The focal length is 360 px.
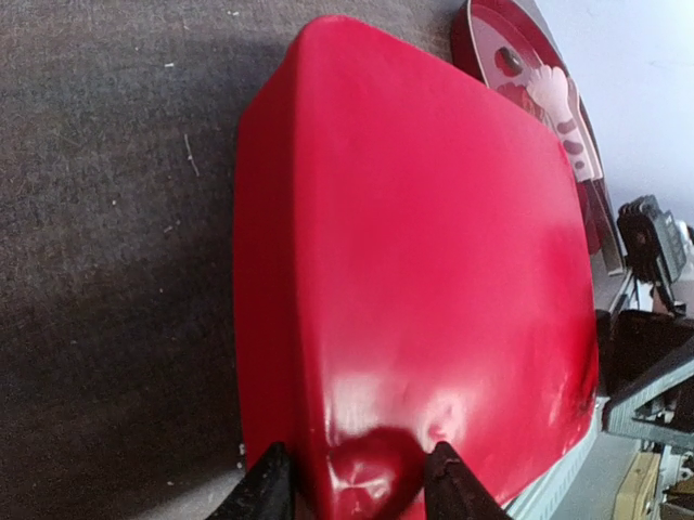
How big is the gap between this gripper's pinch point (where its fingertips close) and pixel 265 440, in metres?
0.029

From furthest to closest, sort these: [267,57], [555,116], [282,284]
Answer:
[555,116] → [267,57] → [282,284]

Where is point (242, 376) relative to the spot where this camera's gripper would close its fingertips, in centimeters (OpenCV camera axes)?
(-3.9, -1.7, 2.2)

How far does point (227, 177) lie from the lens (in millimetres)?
137

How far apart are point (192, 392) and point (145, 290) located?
4.0 centimetres

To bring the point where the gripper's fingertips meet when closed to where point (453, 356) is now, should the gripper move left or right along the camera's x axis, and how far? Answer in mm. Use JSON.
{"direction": "right", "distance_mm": 28}

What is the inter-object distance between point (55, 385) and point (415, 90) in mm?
159

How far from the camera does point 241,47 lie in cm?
14.4

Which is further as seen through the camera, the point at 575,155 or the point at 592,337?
the point at 575,155

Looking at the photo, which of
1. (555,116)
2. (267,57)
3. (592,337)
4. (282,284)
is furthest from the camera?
(555,116)

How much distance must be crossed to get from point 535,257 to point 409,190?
7.5cm

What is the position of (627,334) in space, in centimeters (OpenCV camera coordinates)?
(19.5, 4.6, 21.0)

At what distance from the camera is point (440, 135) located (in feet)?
0.385

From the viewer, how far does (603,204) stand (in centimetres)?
32.2

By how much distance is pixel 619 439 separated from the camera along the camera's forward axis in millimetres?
446

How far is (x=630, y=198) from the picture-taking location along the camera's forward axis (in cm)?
52.3

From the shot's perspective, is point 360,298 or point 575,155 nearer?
point 360,298

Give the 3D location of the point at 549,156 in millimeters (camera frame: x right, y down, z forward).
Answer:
(105, -62, 173)

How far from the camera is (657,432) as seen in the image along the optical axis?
13.0cm

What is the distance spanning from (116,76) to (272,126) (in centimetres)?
7.9

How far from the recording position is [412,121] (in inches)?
4.34

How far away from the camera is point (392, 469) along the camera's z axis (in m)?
0.087

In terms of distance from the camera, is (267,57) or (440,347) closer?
(440,347)

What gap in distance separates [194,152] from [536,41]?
44.5 cm

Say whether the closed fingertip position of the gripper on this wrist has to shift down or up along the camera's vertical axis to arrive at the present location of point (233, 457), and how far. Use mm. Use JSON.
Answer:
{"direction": "down", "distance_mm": 20}

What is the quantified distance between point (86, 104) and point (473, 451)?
0.187m

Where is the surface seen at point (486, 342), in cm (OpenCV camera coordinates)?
(4.4, 2.4, 11.6)
